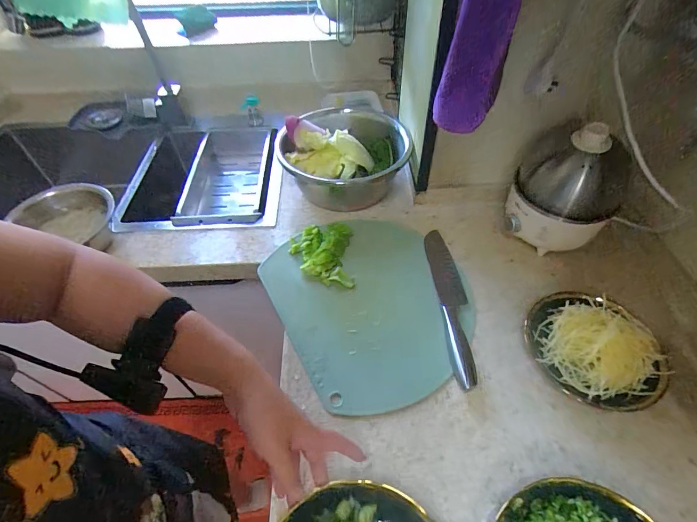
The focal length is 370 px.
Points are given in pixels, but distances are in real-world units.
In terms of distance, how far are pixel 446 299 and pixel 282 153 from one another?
405mm

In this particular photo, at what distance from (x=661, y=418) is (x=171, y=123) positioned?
1107mm

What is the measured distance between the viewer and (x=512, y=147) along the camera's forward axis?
23.94 inches

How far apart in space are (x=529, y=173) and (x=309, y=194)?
393 millimetres

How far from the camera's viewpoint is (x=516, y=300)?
1.852ft

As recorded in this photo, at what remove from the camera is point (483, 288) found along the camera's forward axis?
1.950 ft

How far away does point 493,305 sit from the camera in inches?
22.35

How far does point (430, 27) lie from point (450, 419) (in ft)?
1.93

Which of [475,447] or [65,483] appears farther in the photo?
[475,447]

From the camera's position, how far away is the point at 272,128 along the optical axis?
926mm

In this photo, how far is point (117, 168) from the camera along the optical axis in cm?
102.1

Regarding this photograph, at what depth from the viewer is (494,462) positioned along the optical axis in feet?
1.42

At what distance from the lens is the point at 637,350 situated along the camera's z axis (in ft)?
1.52

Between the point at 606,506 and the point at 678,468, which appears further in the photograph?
the point at 678,468

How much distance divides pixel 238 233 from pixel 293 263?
144mm

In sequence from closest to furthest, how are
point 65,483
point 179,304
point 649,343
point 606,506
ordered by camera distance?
point 65,483 < point 179,304 < point 606,506 < point 649,343

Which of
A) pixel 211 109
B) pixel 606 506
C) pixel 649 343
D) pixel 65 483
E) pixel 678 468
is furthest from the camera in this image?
pixel 211 109

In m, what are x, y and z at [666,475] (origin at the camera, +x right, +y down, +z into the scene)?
(0.369, 0.249, 0.424)

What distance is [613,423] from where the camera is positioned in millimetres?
451

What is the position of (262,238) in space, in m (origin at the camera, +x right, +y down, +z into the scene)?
(-0.160, -0.042, 0.679)

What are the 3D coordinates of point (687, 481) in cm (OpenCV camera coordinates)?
(38.9, 25.3, 42.0)

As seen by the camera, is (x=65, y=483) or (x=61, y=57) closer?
(x=65, y=483)

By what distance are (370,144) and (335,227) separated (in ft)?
0.78
